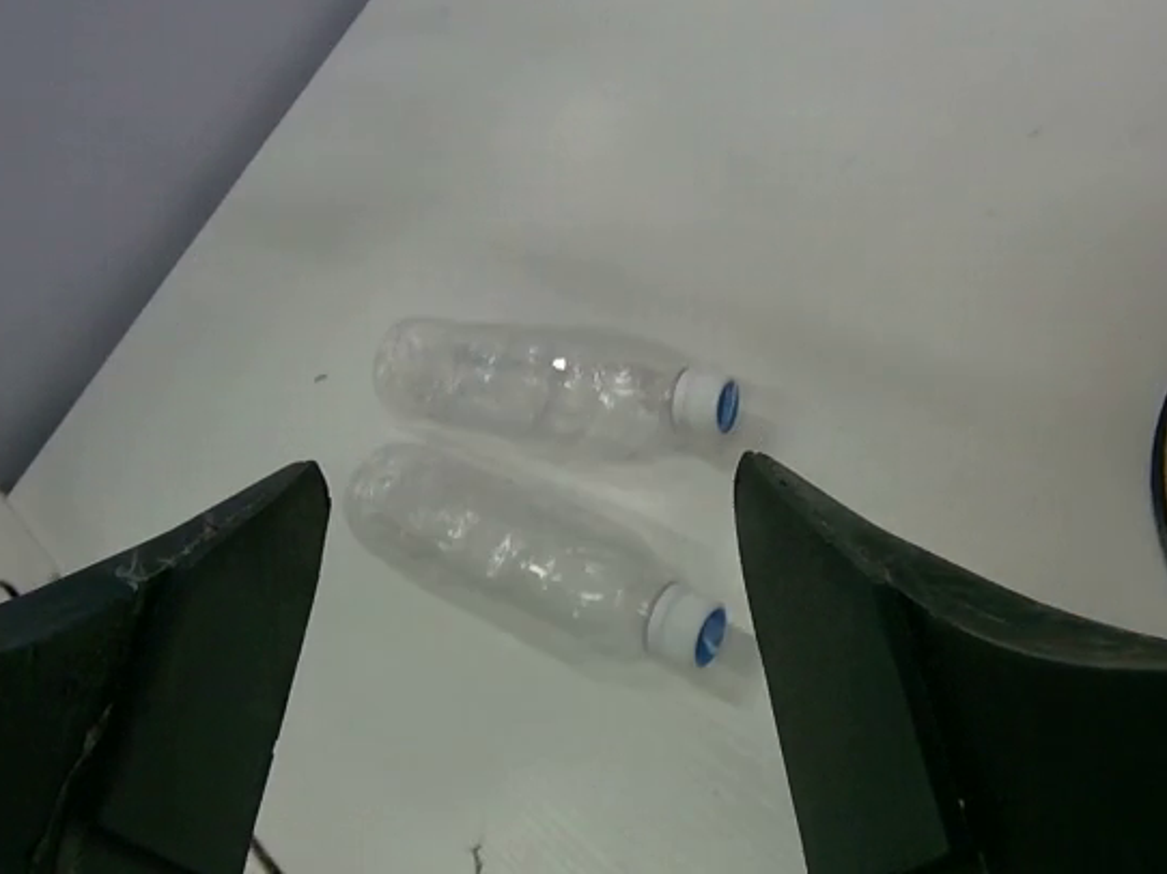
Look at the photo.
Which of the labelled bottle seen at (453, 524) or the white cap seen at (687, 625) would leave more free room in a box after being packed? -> the white cap
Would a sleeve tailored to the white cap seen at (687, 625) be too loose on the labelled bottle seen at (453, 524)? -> no
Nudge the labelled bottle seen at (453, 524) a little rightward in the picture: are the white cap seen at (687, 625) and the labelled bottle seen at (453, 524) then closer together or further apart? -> closer together
